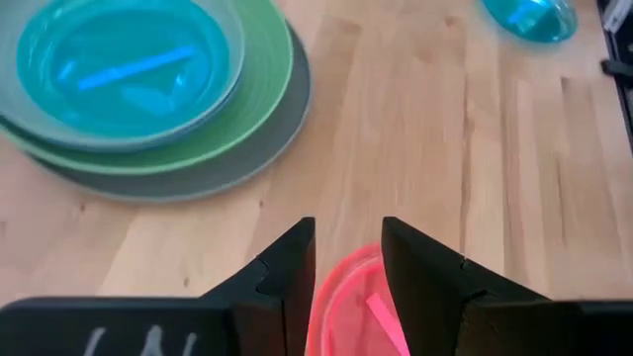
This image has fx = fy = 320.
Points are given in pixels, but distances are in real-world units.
The vector from point <532, 214> to point <247, 217> has a length of 290 millimeters.
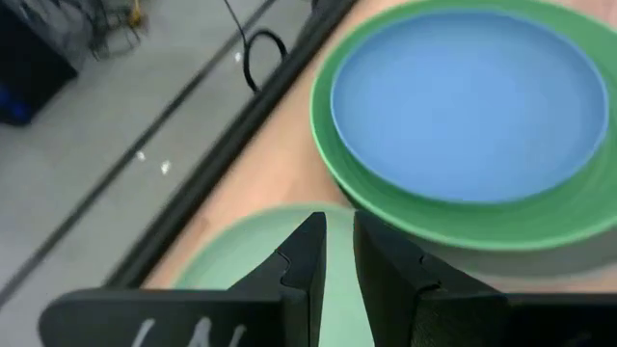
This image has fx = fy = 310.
The vector from point <289, 282> to point <57, 241> has a length of 1680 millimeters.
